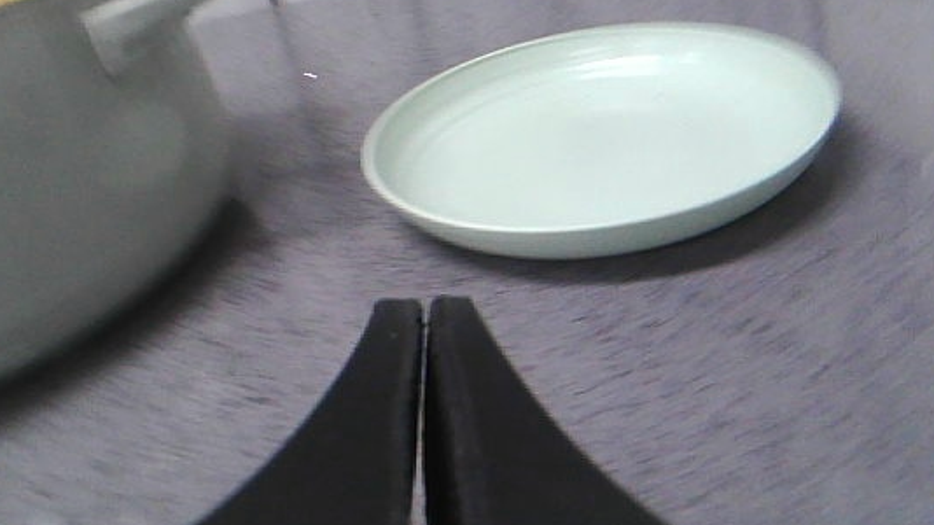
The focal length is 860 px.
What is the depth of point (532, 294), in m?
0.31
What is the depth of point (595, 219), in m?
0.34
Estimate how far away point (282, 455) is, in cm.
7.8
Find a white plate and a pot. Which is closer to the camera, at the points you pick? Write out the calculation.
White plate: pixel (620, 139), depth ≈ 39.3 cm
Pot: pixel (48, 147), depth ≈ 30.5 cm
Depths: 30.5 < 39.3
Answer: pot
